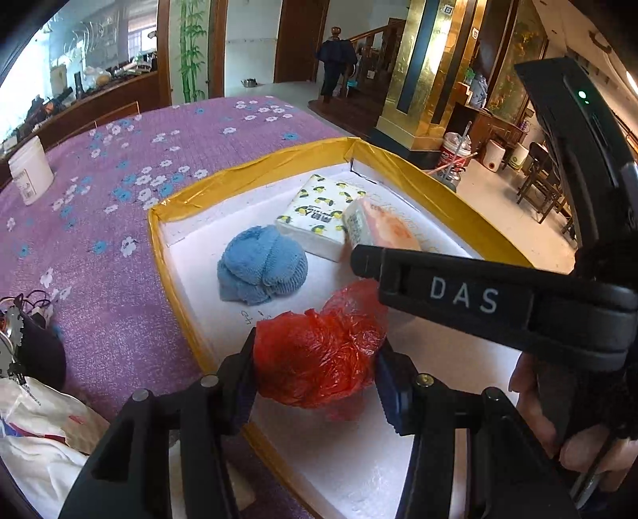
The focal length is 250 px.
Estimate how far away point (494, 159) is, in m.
2.41
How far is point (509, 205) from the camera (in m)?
2.01
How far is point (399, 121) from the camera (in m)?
1.69
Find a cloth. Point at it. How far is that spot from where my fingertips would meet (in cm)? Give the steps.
Where the fingertips would meet: pixel (317, 332), depth ~ 13.1 cm
Cloth: pixel (262, 264), depth ~ 12.6 cm
Forward = object depth - fingertip depth = 12.6 - 13.1 = -0.5 cm
Right of the fingertips ~ -2.8 cm
Down from the fingertips ~ -3.7 cm
Total distance = sqrt(forward**2 + right**2 + down**2) = sqrt((-0.5)**2 + (-2.8)**2 + (-3.7)**2) = 4.7 cm
